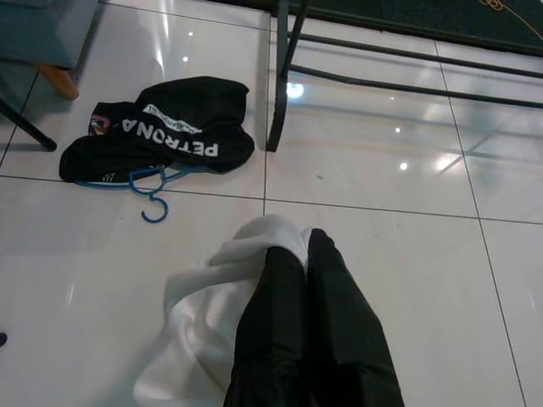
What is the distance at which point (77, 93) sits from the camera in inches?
30.25

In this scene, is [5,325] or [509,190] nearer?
[5,325]

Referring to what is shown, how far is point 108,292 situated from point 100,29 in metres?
0.663

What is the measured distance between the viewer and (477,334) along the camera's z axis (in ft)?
2.462

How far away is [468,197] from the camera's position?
2.908 ft

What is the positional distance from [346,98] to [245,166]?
35.9 centimetres

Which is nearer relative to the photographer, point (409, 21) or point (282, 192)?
point (282, 192)

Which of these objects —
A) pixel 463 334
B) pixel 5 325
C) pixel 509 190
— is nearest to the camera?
pixel 5 325

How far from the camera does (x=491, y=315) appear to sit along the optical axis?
0.776 metres

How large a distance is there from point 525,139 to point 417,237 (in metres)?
0.531

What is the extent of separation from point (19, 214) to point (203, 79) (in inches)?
18.91

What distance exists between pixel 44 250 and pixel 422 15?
1214 mm

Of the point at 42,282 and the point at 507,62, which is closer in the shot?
the point at 42,282

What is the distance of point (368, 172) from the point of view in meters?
0.853

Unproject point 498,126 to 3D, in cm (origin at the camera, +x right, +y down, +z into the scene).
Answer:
(66.7, -22.7, 100.7)

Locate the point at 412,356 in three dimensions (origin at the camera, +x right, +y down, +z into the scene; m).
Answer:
(0.286, 0.318, 0.700)

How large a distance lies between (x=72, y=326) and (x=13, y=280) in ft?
0.452

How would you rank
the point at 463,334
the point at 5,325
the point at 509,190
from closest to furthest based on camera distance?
the point at 5,325, the point at 463,334, the point at 509,190

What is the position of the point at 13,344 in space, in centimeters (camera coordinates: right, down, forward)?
(-44.1, 24.0, 57.5)

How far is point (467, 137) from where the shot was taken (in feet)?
3.165

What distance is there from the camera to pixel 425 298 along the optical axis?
758 millimetres

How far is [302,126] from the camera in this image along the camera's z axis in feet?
2.842

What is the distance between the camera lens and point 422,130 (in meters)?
0.942
